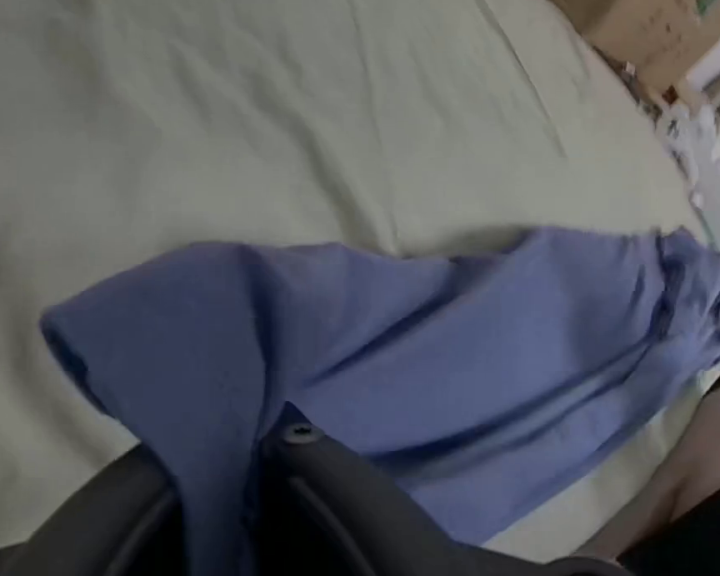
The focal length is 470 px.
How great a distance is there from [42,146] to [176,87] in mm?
75

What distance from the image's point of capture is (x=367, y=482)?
0.080 meters

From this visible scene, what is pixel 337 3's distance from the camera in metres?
0.323

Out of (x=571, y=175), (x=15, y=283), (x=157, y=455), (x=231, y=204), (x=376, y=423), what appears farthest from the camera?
(x=571, y=175)

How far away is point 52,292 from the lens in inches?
5.40

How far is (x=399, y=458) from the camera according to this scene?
18.0 centimetres

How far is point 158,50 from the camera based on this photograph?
0.206 meters

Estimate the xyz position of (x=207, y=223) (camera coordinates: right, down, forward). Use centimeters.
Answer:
(-6.1, -2.5, 18.2)

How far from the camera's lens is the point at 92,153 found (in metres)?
0.164

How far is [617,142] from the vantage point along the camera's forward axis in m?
0.557

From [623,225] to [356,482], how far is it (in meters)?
0.451

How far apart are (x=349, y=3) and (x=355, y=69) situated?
9.3 cm

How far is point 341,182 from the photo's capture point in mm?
235

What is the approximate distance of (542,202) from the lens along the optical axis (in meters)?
0.347

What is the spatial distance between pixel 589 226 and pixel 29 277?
397 millimetres

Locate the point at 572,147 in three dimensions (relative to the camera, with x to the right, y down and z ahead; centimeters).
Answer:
(21.7, -12.8, 43.8)

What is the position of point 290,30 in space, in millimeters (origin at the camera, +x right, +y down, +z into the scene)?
(-39, -165, 273)

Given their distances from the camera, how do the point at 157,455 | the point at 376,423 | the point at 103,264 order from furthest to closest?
the point at 376,423 > the point at 103,264 > the point at 157,455

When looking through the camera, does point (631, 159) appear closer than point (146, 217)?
No

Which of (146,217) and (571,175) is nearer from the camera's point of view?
(146,217)

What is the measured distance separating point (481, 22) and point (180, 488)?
542 mm

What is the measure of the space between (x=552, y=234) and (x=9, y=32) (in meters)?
0.339

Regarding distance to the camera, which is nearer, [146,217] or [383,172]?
[146,217]
